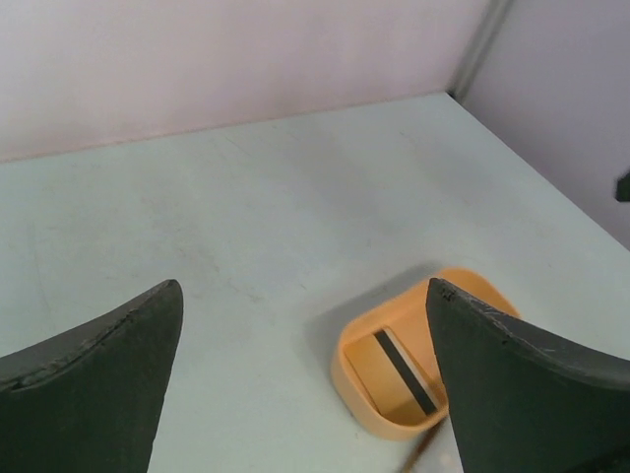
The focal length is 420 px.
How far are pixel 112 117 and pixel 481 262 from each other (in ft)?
1.548

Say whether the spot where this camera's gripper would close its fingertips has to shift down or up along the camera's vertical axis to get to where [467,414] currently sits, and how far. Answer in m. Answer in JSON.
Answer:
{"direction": "down", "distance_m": 0.028}

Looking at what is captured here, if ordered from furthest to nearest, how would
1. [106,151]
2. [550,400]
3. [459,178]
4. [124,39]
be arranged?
1. [459,178]
2. [106,151]
3. [124,39]
4. [550,400]

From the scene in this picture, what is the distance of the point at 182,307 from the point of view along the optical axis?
0.145 meters

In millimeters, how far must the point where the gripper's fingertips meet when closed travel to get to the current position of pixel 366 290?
307

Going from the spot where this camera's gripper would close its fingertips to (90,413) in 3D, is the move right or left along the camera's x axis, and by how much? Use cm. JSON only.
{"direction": "left", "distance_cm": 4.1}

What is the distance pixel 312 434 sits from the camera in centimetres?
34.3

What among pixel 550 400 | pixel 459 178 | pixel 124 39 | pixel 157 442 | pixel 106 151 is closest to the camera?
pixel 550 400

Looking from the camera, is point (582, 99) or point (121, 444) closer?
point (121, 444)

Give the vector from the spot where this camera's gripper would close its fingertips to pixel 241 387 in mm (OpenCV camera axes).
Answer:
(-58, 110, 206)

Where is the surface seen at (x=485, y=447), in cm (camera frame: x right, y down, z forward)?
(4.0, 4.9, 9.9)

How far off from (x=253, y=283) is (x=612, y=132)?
565 millimetres

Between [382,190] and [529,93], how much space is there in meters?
0.350

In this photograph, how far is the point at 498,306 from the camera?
1.400 feet

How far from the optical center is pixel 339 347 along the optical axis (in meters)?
0.362

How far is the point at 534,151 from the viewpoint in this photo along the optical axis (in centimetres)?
72.0

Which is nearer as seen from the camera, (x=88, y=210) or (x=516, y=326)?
(x=516, y=326)

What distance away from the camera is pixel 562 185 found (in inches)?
27.39

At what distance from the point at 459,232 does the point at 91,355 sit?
506mm

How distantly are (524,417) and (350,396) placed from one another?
11.11 inches

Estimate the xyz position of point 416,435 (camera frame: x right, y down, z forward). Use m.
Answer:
(0.084, 0.164, 0.348)

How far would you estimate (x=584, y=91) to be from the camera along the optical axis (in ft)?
2.069

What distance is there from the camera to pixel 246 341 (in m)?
0.384

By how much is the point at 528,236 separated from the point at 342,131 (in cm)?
29.4

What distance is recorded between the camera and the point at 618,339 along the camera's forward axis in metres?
0.471

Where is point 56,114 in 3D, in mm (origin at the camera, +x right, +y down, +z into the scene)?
(-284, -134, 458)

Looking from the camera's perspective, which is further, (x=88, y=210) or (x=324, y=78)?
(x=324, y=78)
